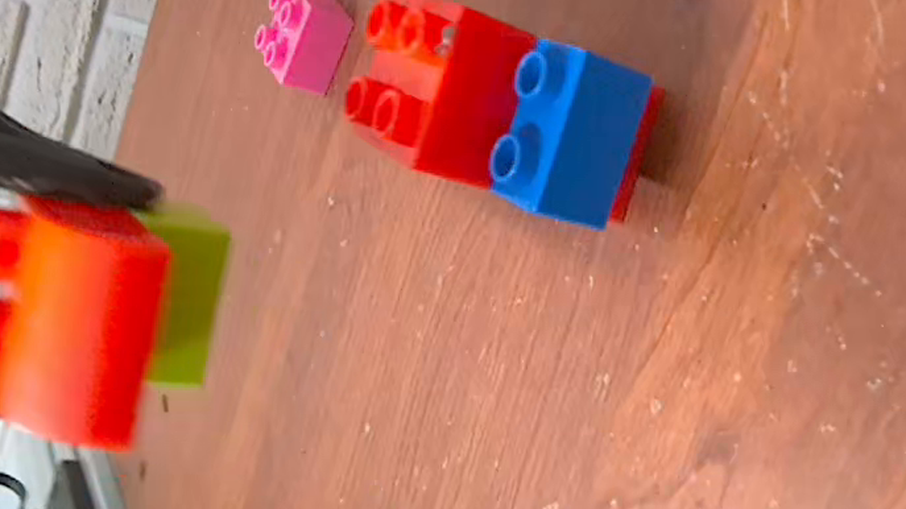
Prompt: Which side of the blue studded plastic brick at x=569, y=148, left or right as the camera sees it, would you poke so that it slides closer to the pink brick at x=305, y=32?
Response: right

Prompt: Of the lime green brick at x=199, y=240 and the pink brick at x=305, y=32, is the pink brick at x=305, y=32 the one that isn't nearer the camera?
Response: yes

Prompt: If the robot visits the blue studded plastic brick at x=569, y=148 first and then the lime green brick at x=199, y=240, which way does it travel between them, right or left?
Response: left

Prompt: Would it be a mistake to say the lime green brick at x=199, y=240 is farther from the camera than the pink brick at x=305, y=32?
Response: yes

